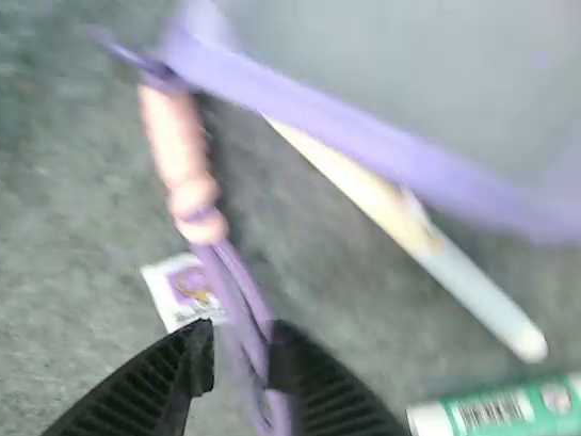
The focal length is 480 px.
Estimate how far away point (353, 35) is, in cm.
14.4
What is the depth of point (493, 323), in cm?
17.4
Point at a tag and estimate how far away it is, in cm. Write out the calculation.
Position in the image: (181, 293)
Edges: (155, 306), (207, 284)
Size in pixels = √((207 − 155)² + (306 − 284)²) = 56 px
Real size ≈ 2.2 cm
Depth = focal length × real size / size in pixels = 480 × 2.2 / 56 = 18.9 cm
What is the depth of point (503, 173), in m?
0.160
